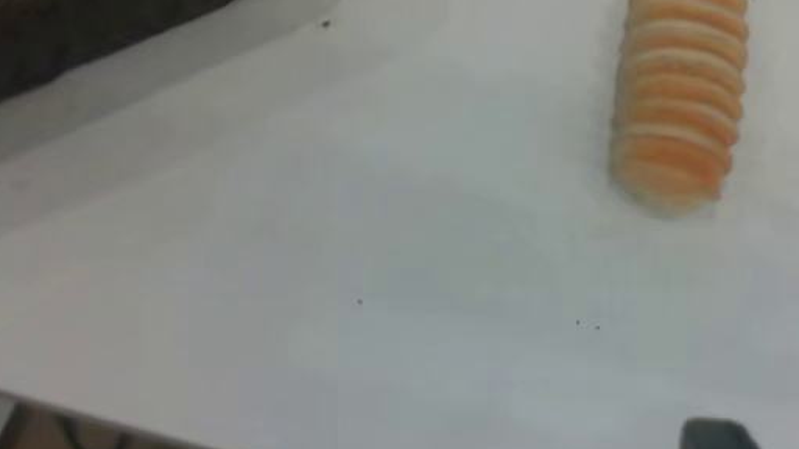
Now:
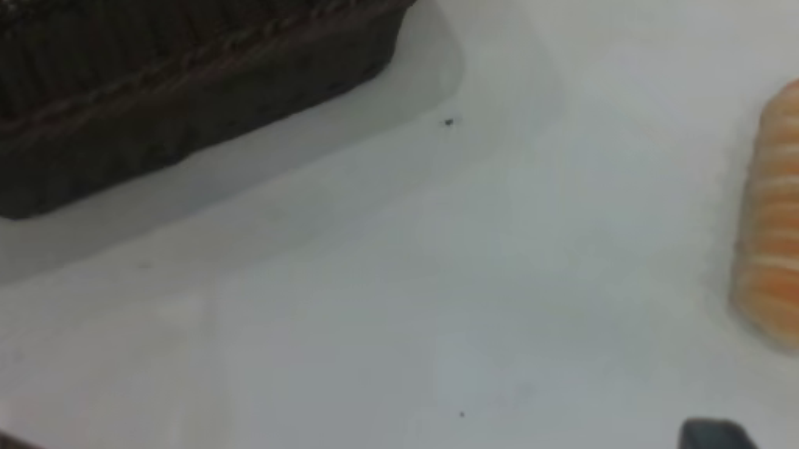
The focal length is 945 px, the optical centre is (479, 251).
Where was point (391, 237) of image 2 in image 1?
[280, 142]
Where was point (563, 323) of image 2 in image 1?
[456, 209]
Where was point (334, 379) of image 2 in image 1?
[234, 282]
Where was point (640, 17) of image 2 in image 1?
out of view
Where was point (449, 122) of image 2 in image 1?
[326, 25]
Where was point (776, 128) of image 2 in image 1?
[643, 7]
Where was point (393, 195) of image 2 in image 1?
[277, 101]
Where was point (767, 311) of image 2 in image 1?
[644, 177]
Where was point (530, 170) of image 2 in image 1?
[412, 67]
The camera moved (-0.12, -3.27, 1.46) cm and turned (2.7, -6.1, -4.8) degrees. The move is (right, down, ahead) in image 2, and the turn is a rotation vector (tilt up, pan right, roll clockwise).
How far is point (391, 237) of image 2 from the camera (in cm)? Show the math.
In image 1: (280, 142)
Lens distortion: small
Corrected for the turn = (280, 142) rotated by (-2.7, 6.1, 4.8) degrees = (391, 177)
Disparity in y = 177 - 237 = -60 px
Pixels from centre = 177 - 251 = -74 px
Depth = (focal length * move down - pixels from centre * move ahead) / disparity = (945 * (-3.27) - (-74) * 1.46) / (-60) = (-3090.15 - (-108.04)) / (-60) = -2982.11 / (-60) = 49.7 cm
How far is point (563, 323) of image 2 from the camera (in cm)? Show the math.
In image 1: (456, 209)
Lens distortion: small
Corrected for the turn = (456, 209) rotated by (-2.7, 6.1, 4.8) degrees = (558, 256)
Disparity in y = 256 - 323 = -67 px
Pixels from centre = 256 - 251 = 5 px
Depth = (focal length * move down - pixels from centre * move ahead) / disparity = (945 * (-3.27) - 5 * 1.46) / (-67) = (-3090.15 - 7.3) / (-67) = -3097.45 / (-67) = 46.2 cm
